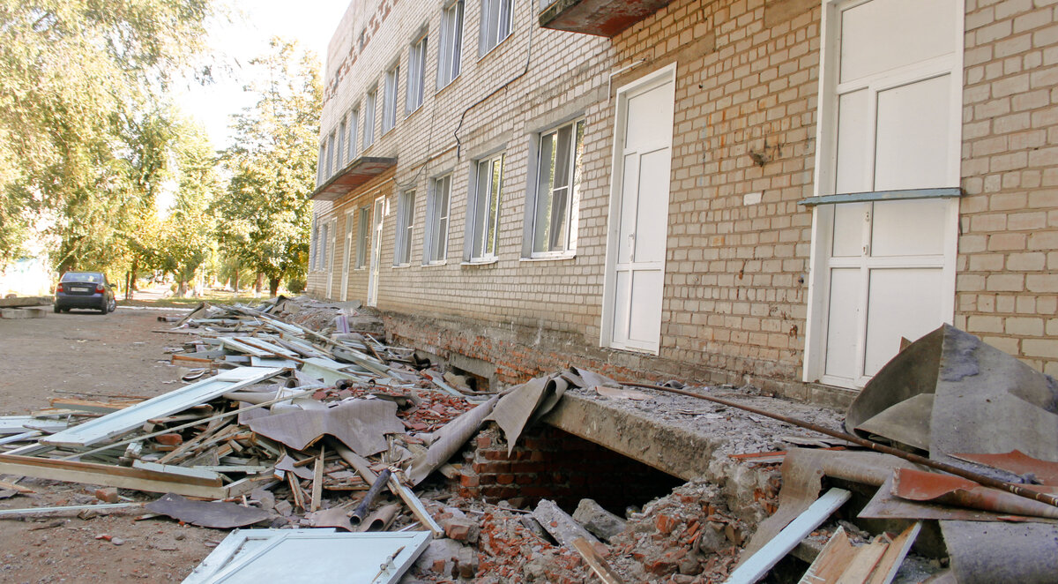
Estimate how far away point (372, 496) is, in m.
4.395
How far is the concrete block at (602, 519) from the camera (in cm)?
392.6
